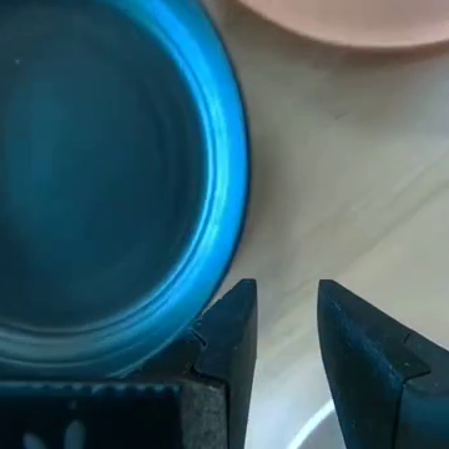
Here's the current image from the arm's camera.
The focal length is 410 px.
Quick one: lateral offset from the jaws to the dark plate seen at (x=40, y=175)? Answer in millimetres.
left: 109 mm
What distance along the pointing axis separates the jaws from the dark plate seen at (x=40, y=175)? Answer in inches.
about 3 in
